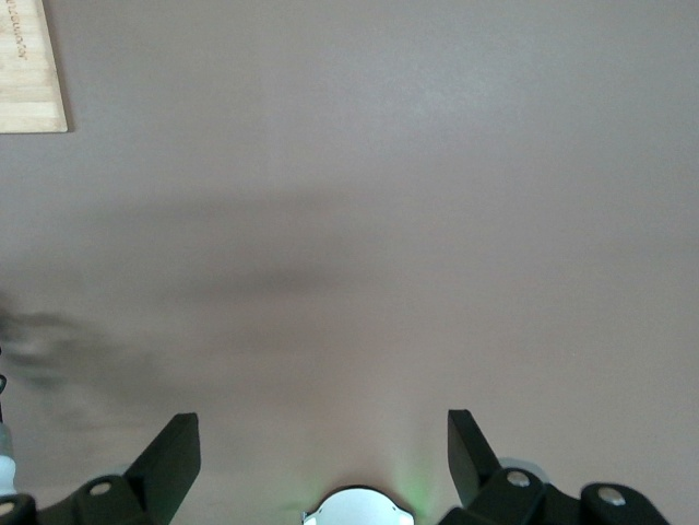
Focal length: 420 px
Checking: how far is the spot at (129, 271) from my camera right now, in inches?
23.7 inches.
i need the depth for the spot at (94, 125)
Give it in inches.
21.6 inches.
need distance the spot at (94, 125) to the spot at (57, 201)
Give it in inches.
4.8 inches.
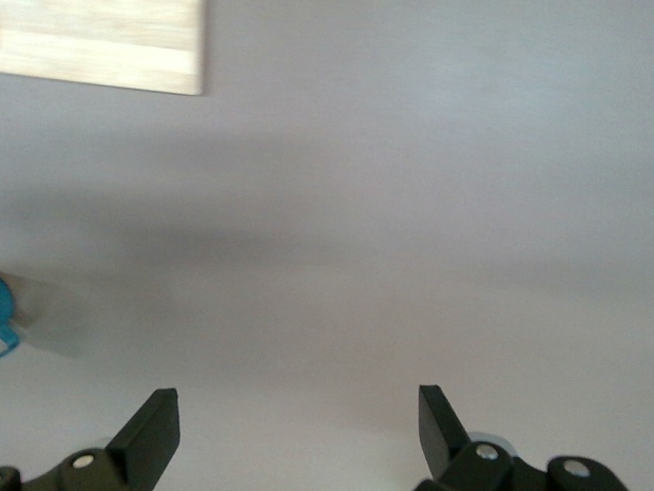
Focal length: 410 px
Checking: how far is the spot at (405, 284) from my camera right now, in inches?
16.7 inches.
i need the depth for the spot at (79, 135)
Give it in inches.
15.3 inches.
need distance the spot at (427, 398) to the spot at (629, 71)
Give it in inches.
15.0 inches.
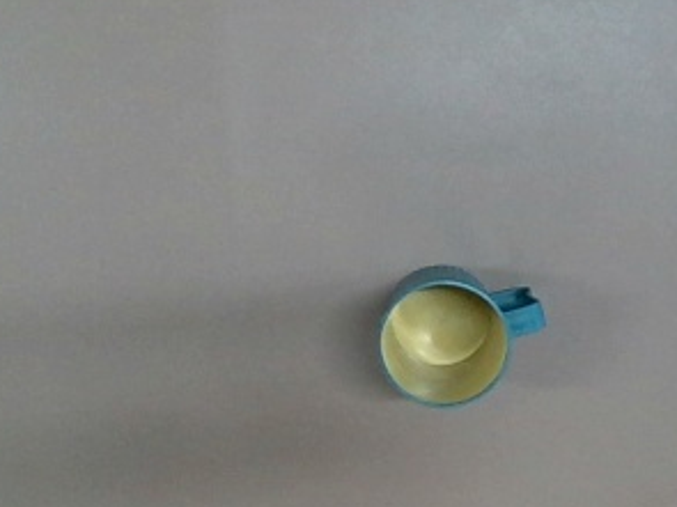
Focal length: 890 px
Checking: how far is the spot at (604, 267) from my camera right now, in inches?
24.4 inches.
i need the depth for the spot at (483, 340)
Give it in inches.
24.4 inches.
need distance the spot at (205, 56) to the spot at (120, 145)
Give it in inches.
3.4 inches.
